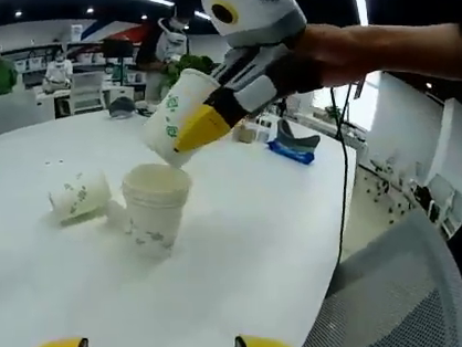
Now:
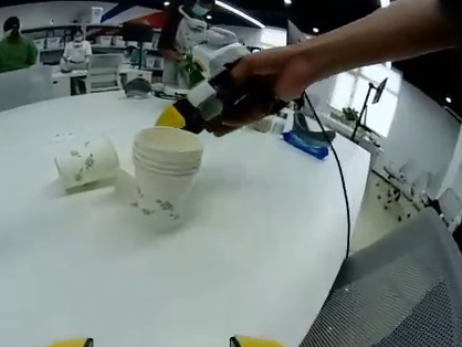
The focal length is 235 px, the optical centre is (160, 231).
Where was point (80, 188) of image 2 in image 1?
[74, 220]
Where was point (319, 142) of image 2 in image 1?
[305, 147]
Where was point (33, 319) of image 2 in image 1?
out of view
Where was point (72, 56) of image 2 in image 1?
[54, 77]
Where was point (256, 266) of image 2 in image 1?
[249, 283]
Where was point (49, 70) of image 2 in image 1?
[32, 93]
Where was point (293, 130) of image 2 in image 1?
[278, 138]
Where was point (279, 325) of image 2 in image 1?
[274, 337]
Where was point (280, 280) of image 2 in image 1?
[273, 293]
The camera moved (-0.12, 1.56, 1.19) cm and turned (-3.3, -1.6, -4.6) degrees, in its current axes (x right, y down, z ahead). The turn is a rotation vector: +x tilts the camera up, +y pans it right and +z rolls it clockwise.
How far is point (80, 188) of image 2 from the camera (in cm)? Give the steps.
In image 1: (74, 220)
Lens distortion: too large to triangulate
Depth by eye ≈ 33.8 cm
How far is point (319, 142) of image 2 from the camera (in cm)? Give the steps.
In image 1: (305, 147)
Lens distortion: too large to triangulate
Depth by eye ≈ 60.0 cm
